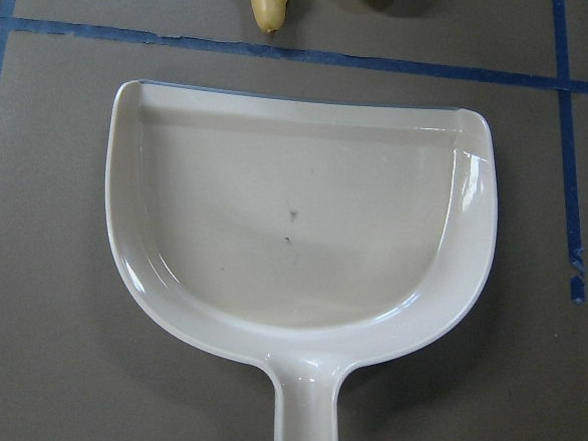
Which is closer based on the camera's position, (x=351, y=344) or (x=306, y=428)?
(x=306, y=428)

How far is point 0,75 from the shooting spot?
296 mm

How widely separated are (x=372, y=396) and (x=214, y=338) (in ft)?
0.341

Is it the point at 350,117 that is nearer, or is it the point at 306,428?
the point at 306,428

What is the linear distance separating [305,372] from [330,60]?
206 millimetres

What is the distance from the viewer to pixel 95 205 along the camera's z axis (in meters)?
0.287

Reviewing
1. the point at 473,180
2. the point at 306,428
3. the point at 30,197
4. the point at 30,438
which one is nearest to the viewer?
the point at 306,428

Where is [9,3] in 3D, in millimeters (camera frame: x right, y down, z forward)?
(-189, -145, 305)

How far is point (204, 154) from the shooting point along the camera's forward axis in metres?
0.299

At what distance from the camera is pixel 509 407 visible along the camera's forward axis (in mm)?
294

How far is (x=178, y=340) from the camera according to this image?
0.279 m

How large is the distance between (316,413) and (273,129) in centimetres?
17.4

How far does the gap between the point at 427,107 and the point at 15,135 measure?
27.0 cm

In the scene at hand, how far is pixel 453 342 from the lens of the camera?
11.70 inches

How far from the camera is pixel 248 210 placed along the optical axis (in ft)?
0.971

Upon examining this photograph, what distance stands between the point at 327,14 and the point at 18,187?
0.235 meters

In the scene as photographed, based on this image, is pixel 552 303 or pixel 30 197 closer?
pixel 30 197

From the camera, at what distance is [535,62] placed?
1.116ft

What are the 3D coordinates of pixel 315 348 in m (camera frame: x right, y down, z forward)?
(0.012, 0.073, 0.268)

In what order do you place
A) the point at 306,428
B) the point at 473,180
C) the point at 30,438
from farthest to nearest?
1. the point at 473,180
2. the point at 30,438
3. the point at 306,428

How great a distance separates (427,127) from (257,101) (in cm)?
11.7

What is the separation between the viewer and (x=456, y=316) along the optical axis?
0.880ft

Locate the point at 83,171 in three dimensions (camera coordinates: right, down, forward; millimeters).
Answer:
(-131, -30, 290)
